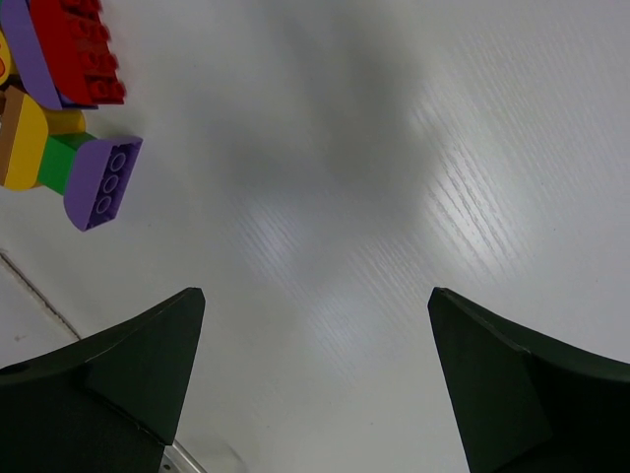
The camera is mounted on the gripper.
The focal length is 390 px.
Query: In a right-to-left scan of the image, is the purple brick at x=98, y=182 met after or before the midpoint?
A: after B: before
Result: A: after
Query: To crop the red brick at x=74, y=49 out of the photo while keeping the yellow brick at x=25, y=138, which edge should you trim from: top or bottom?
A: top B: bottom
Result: A: top
